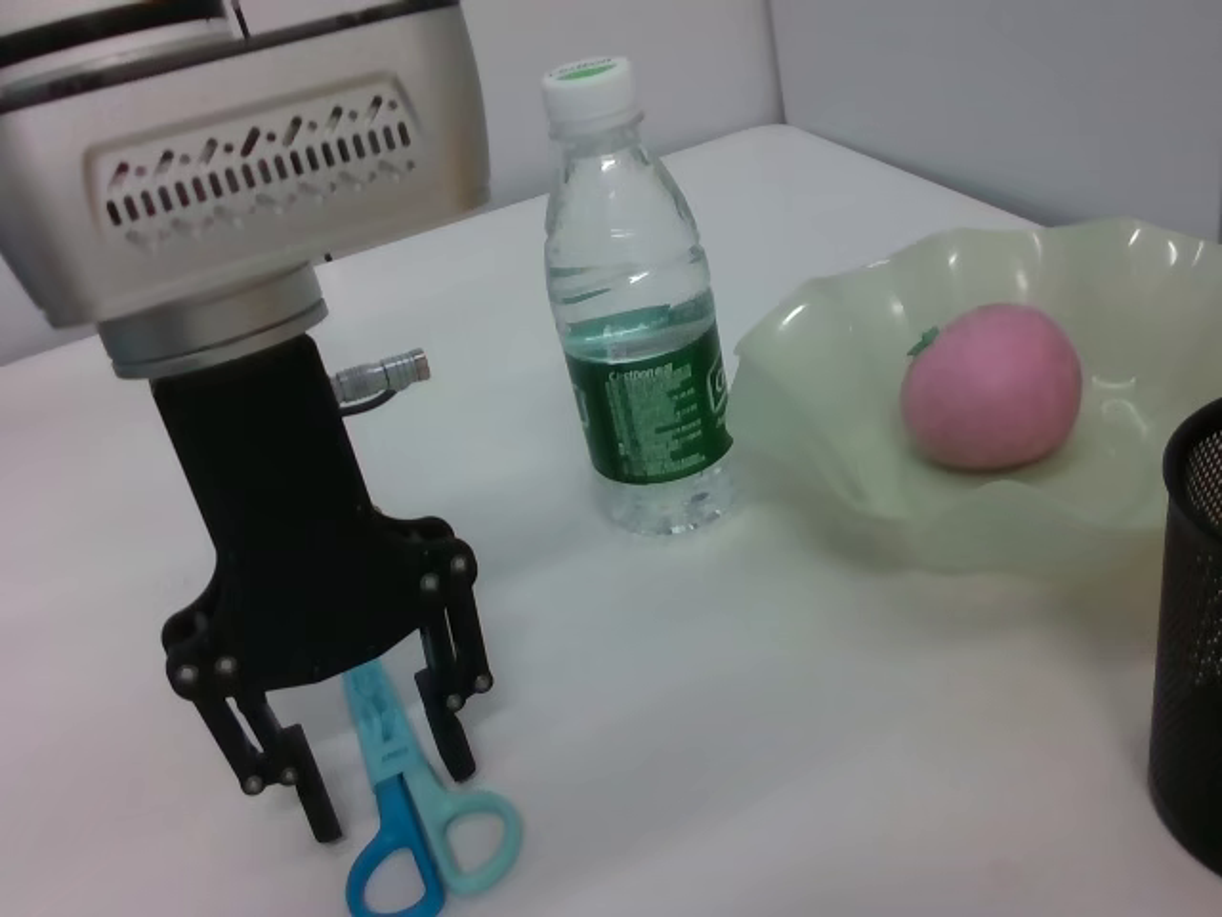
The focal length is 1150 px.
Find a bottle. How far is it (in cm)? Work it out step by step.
Position in the image: (638, 306)
Opposite edges: (584, 60), (679, 532)
Size in pixels = √((679 - 584)² + (532 - 60)²) = 481 px
Real size ≈ 17.8 cm
Distance = focal length · real size / size in pixels = 1150 · 17.8 / 481 = 42.6 cm
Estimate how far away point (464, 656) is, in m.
0.348
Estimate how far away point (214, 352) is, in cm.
27.0
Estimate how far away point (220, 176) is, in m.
0.237
